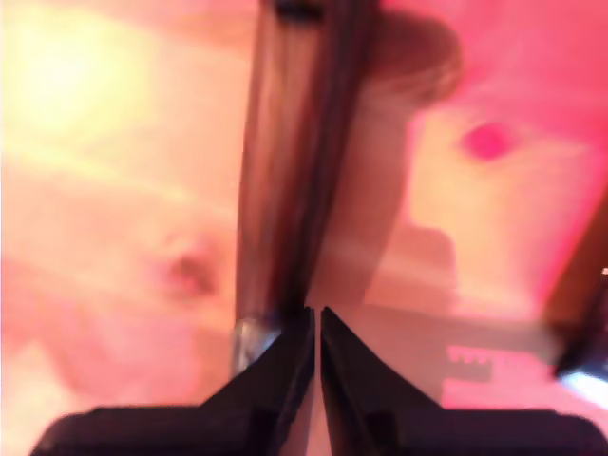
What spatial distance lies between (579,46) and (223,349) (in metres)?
0.15

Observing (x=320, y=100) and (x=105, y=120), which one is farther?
(x=105, y=120)

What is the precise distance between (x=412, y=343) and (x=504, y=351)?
0.03m

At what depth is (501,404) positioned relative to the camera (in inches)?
5.62

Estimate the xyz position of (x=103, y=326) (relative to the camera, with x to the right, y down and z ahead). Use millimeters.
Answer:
(-79, 38, 167)

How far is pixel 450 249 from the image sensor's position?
13.6 centimetres

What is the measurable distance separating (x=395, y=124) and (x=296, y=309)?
2.51 inches

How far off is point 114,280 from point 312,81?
0.340 feet

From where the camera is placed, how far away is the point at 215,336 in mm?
159

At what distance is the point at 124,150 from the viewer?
0.495ft

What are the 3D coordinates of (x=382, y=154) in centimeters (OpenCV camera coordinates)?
(2.3, -2.3, 13.5)

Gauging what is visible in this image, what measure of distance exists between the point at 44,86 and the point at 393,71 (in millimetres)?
120

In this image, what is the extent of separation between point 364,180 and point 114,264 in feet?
0.32

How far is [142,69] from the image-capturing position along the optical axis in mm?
144

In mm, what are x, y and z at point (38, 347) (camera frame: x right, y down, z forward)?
(-109, 48, 175)

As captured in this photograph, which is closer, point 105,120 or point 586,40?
point 586,40

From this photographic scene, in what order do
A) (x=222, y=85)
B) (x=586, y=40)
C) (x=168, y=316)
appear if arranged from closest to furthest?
(x=586, y=40), (x=222, y=85), (x=168, y=316)

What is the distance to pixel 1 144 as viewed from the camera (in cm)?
16.0

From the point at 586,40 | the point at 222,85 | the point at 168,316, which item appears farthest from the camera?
the point at 168,316

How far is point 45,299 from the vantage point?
17.0cm

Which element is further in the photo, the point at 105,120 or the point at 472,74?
the point at 105,120

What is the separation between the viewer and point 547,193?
5.03 inches

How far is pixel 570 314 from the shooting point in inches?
5.24
